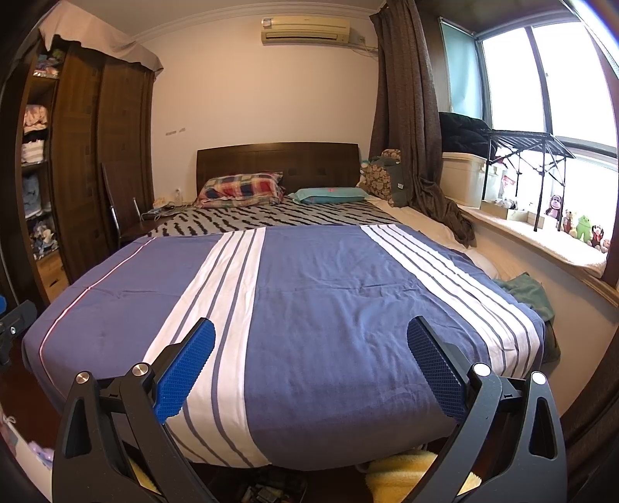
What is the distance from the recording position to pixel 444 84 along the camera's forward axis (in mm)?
1271

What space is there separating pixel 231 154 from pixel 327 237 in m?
1.431

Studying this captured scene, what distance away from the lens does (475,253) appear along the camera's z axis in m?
0.833

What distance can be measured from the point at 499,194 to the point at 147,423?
5.590ft

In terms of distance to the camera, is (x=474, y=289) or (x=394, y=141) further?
(x=394, y=141)

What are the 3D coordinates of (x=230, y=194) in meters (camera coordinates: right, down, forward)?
(-0.573, -0.442, 1.652)

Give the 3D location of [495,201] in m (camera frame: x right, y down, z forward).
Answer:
(1.046, -0.301, 1.012)

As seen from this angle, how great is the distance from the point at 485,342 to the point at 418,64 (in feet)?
5.281

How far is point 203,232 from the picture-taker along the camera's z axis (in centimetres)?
111.6

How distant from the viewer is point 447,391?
68mm

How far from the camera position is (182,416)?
27.0 centimetres

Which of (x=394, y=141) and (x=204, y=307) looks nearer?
(x=204, y=307)

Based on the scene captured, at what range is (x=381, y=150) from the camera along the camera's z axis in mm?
1936

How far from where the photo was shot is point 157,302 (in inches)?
19.90

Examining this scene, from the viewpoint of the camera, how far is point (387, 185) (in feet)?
5.489

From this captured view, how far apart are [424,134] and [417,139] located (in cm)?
6.2

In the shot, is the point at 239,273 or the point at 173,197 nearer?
the point at 239,273

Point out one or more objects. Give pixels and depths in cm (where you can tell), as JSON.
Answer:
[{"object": "windowsill", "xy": [542, 240]}, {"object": "brown curtain", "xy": [409, 115], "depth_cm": 131.1}, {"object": "yellow towel", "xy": [398, 469]}, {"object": "air conditioner", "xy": [305, 28]}]
